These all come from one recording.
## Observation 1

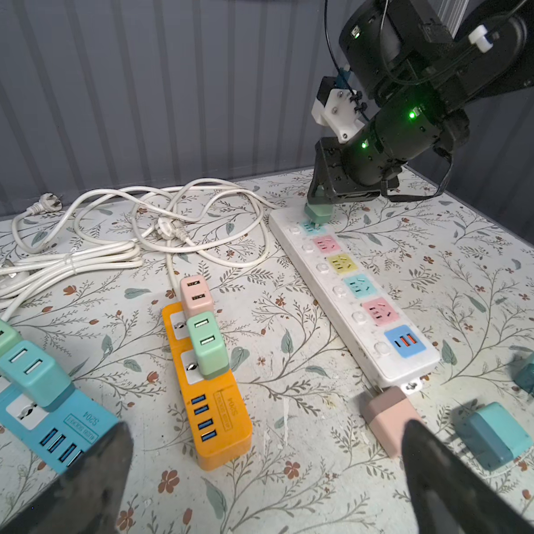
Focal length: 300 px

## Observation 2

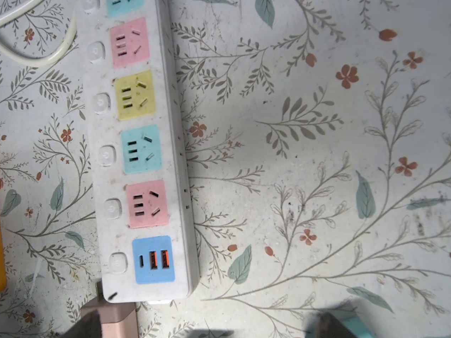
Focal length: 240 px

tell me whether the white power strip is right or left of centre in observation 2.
Left
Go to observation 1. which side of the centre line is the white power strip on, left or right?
Right
